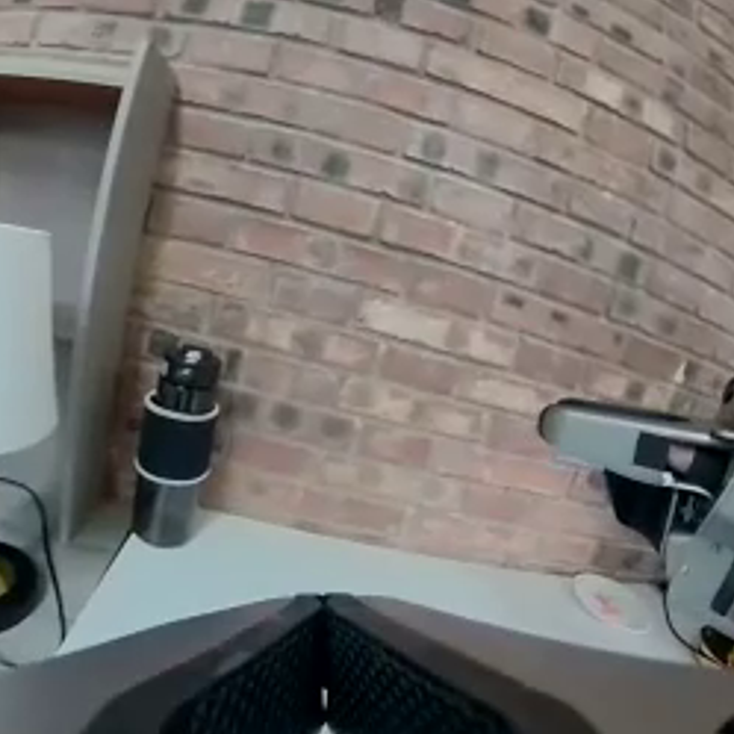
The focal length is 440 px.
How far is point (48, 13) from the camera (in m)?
0.472
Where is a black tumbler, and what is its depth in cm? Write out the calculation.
Pixel: (184, 405)
Opposite edges: (139, 440), (212, 450)
Span in pixels = sqrt((212 - 139)^2 + (450 - 440)^2) = 74 px
Actual span: about 8.6 cm
Distance from the camera = focal length * actual span / span in pixels = 440 * 8.6 / 74 = 51.1 cm
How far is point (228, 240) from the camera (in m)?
0.564
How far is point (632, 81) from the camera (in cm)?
50.7
